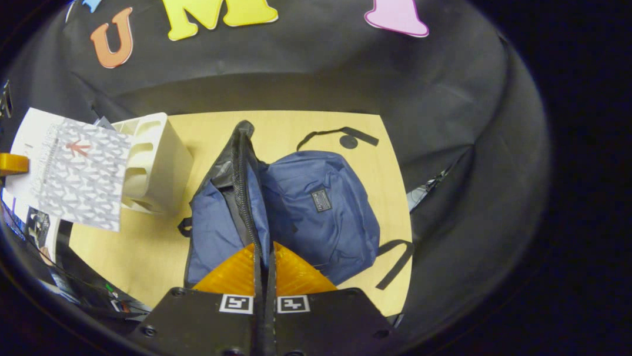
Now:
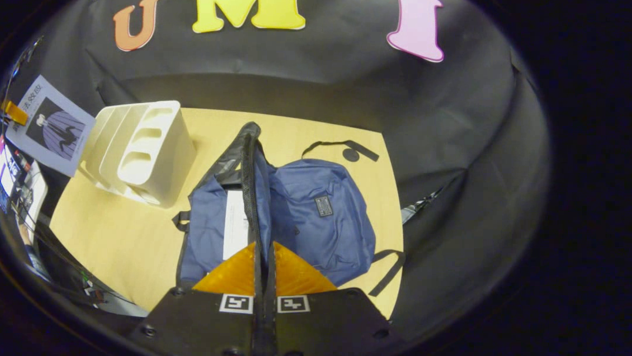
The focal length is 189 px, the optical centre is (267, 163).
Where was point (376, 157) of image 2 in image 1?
[376, 141]
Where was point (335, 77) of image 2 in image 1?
[320, 65]
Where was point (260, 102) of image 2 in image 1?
[250, 99]
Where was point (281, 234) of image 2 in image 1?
[279, 233]
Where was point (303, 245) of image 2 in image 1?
[302, 243]
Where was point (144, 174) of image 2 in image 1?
[142, 188]
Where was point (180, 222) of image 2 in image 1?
[184, 229]
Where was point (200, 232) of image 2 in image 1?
[203, 236]
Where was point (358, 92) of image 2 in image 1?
[347, 77]
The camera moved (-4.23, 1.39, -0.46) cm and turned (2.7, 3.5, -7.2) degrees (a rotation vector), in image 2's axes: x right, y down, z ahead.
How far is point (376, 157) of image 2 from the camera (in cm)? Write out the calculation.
Match in image 1: (376, 141)
Lens distortion: too large to triangulate
Depth ≈ 51.4 cm
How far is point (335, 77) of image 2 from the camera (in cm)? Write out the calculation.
Match in image 1: (320, 65)
Lens distortion: too large to triangulate
Depth ≈ 45.3 cm
